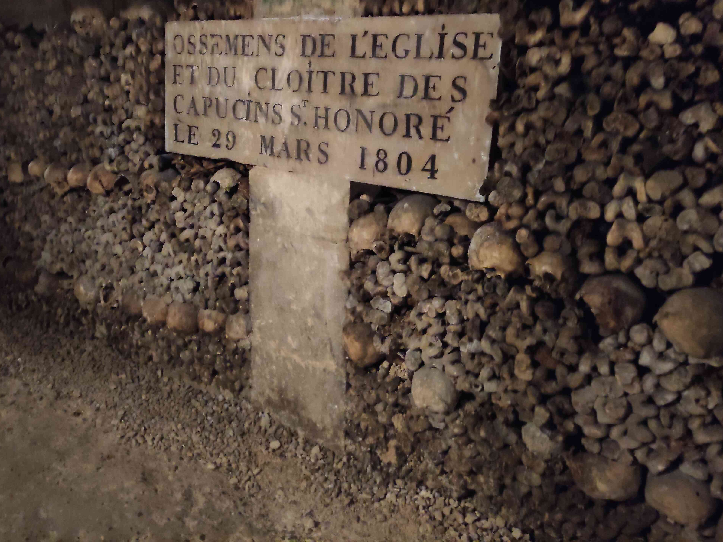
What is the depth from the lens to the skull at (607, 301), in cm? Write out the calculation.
Edges: (593, 277), (628, 327)
Actual size across the view ≈ 13.8 cm
Size in the image = √((628 − 593)² + (327 − 277)²) = 61 px
Focal length ≈ 630 px
Depth = focal length × actual size ÷ size in the image = 630 × 13.8 ÷ 61 = 142.5 cm
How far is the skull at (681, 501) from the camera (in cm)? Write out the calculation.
Edges: (647, 479), (714, 511)
Actual size across the view ≈ 16.1 cm
Size in the image = √((714 − 647)² + (511 − 479)²) = 74 px
Depth = focal length × actual size ÷ size in the image = 630 × 16.1 ÷ 74 = 137.1 cm
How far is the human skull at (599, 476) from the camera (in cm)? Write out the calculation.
Edges: (567, 463), (640, 484)
Actual size across the view ≈ 17.6 cm
Size in the image = √((640 − 567)² + (484 − 463)²) = 76 px
Depth = focal length × actual size ÷ size in the image = 630 × 17.6 ÷ 76 = 145.9 cm
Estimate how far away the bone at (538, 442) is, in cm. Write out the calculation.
Edges: (522, 427), (558, 451)
Actual size across the view ≈ 10.6 cm
Size in the image = √((558 − 522)² + (451 − 427)²) = 43 px
Depth = focal length × actual size ÷ size in the image = 630 × 10.6 ÷ 43 = 155.3 cm
